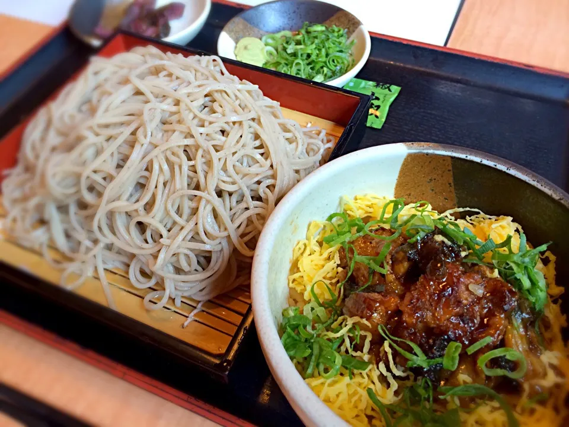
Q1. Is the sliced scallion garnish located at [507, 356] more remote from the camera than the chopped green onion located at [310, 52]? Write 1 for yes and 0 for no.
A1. 0

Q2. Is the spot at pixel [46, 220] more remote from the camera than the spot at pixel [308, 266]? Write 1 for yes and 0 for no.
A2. 0

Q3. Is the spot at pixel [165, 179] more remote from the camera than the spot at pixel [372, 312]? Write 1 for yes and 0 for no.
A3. 1

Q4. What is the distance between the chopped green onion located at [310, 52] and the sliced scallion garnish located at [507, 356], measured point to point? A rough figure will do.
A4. Looks like 0.24 meters.

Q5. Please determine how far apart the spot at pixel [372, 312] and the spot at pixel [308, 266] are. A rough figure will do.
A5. I get 0.04 meters.

